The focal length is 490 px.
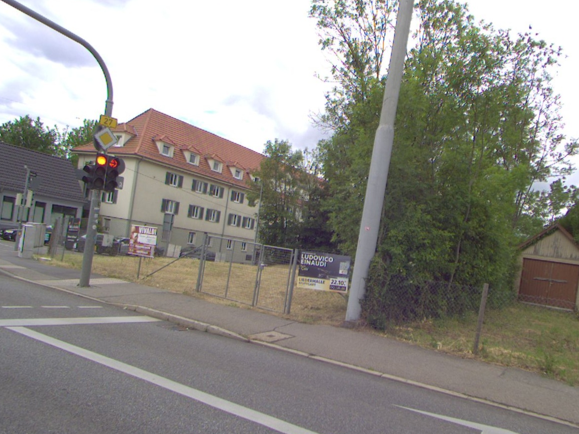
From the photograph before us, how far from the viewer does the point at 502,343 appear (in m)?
10.4

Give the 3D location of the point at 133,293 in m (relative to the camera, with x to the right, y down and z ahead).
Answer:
(-3.82, 1.83, 12.33)

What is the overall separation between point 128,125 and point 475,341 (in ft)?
177

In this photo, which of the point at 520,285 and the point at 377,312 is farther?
the point at 520,285

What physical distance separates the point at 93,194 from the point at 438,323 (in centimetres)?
4201

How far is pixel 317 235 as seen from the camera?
4683cm

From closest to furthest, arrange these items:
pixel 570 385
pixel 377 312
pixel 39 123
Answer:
pixel 570 385 → pixel 377 312 → pixel 39 123

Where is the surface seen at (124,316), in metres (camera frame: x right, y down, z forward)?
(-3.15, 1.84, 9.55)

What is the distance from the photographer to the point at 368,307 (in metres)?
10.1

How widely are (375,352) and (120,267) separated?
12.2 m

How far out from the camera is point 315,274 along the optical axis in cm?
1139

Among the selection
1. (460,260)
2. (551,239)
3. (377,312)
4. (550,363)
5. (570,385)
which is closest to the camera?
(570,385)

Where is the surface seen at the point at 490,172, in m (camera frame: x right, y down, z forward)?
(6.52, -1.41, 15.75)

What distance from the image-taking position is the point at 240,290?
15.3 metres

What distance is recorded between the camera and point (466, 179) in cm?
1229

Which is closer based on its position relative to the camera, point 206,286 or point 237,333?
point 237,333

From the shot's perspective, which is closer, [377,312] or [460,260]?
[377,312]

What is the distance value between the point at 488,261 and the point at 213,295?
329 inches

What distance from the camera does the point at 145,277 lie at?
619 inches

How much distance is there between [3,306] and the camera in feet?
29.1

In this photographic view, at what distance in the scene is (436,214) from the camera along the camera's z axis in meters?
12.1

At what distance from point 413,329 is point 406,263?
1405 millimetres

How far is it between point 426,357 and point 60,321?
6096 mm
